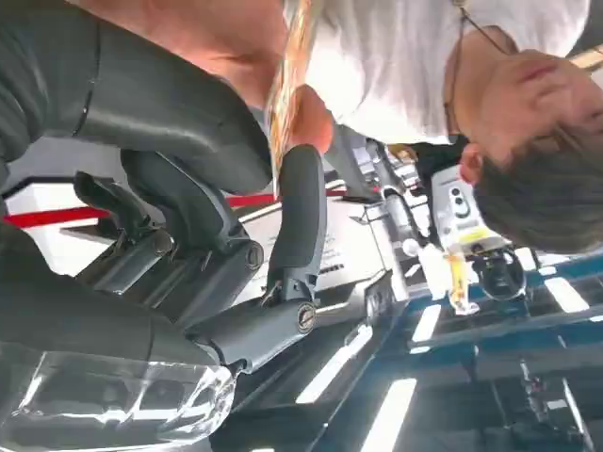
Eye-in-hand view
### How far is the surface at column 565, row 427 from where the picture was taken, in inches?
Approx. 64 inches

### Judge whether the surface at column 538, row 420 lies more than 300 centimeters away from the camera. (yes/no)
No

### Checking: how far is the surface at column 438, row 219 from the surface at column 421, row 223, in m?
Approx. 0.14 meters

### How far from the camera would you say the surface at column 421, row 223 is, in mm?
Approx. 1987 millimeters

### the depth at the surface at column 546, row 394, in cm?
Approx. 170 centimeters

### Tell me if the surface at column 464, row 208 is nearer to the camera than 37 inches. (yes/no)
No

